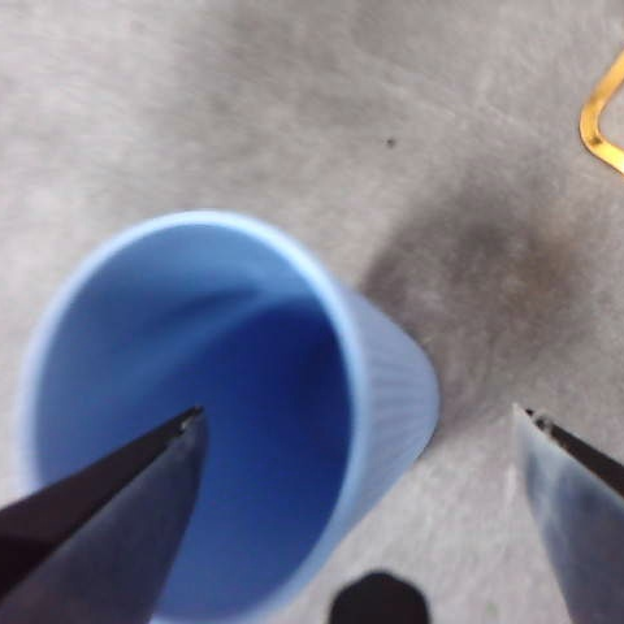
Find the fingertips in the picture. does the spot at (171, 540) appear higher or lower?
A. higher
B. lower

B

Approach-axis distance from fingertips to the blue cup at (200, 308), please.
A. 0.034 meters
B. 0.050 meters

B

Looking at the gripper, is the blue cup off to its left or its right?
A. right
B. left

B

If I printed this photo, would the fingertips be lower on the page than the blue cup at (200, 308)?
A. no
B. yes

B

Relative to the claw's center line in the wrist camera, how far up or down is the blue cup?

0.013 meters up.

